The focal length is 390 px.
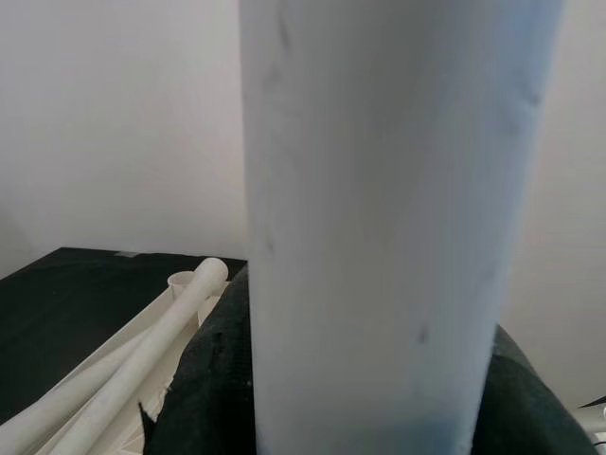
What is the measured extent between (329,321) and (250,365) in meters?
0.018

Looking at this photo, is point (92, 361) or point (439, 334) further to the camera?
point (92, 361)

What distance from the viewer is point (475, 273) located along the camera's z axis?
2.40 inches

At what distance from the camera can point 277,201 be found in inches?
2.39

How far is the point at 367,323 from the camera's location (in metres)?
0.061

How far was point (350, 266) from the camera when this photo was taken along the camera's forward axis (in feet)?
0.191

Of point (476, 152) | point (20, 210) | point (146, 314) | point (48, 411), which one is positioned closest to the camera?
point (476, 152)

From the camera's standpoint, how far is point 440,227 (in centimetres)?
5.6

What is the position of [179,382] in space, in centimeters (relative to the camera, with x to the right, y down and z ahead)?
(-2.2, 2.6, 6.5)

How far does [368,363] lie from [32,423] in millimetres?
412

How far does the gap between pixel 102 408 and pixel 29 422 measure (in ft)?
0.190

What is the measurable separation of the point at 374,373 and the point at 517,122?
44mm

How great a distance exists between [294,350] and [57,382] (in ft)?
1.664

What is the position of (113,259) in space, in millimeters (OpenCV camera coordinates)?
(-396, 64, 790)

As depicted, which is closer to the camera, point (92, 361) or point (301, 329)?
point (301, 329)

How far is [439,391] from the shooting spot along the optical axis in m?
0.065

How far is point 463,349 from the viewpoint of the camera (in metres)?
0.065

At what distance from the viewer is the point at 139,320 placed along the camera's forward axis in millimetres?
483

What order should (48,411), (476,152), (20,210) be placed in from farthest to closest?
(20,210) → (48,411) → (476,152)

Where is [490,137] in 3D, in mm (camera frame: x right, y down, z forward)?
(25, -12, 53)

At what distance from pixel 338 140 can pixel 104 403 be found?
1.412ft

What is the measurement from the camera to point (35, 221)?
85.1cm

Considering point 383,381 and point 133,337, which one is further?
point 133,337
